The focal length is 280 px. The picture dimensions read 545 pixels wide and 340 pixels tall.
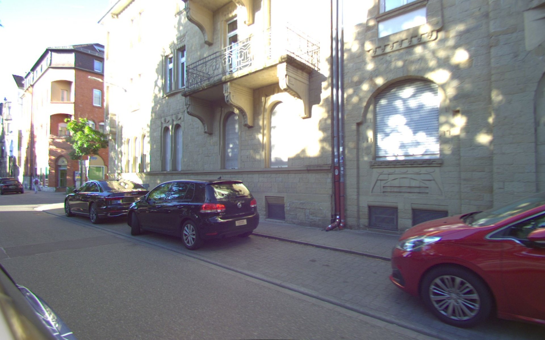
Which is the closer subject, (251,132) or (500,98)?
(500,98)

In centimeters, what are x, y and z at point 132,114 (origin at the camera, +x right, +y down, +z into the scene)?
(-801, -315, 1674)

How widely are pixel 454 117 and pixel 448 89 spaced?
2.03ft

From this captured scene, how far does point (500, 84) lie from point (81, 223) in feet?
41.0

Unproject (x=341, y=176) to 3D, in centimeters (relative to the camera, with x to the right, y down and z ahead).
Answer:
(192, 19, 743)

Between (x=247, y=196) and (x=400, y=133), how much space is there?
4.11 meters

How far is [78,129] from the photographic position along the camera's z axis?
86.9 ft

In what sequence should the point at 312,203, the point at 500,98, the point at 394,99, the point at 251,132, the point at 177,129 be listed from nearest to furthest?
the point at 500,98 < the point at 394,99 < the point at 312,203 < the point at 251,132 < the point at 177,129

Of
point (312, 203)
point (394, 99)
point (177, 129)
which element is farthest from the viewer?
point (177, 129)

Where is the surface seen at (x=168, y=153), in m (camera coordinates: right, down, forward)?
(-4.85, -0.73, 13.75)

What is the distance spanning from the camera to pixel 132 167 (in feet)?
54.9

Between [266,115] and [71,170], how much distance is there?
29.6 m

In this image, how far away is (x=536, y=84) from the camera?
16.5 feet

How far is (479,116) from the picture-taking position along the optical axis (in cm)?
581

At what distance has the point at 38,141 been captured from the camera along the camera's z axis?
3417 cm

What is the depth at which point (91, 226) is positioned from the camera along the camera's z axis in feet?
30.7

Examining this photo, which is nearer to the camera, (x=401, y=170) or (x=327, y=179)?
(x=401, y=170)

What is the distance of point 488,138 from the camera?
5.67 m

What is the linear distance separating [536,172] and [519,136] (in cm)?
67

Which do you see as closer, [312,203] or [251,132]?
[312,203]

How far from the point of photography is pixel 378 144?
24.2 ft

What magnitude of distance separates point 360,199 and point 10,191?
33.7m

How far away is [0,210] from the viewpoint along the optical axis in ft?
47.0
